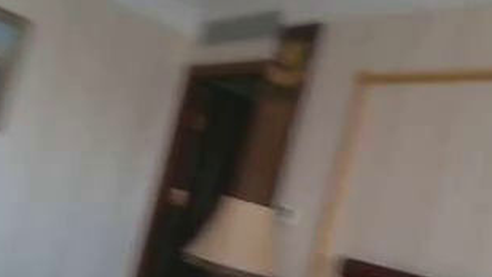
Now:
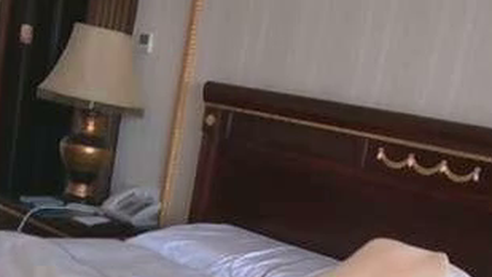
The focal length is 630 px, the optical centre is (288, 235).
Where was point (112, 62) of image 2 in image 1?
[253, 233]
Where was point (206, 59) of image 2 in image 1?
[344, 237]
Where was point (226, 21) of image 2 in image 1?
[365, 203]
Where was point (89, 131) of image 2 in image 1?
out of view
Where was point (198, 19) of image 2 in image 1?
[337, 199]
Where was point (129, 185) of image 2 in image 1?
out of view
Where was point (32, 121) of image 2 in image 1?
out of view
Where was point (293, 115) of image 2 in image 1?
out of view
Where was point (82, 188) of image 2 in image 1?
out of view
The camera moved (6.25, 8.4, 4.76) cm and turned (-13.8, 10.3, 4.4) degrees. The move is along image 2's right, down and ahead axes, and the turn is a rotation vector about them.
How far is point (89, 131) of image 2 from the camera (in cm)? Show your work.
Match in image 1: out of view, so can't triangulate
Estimated depth ≈ 261.0 cm
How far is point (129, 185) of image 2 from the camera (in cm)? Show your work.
Match in image 1: out of view, so can't triangulate
Estimated depth ≈ 284.6 cm
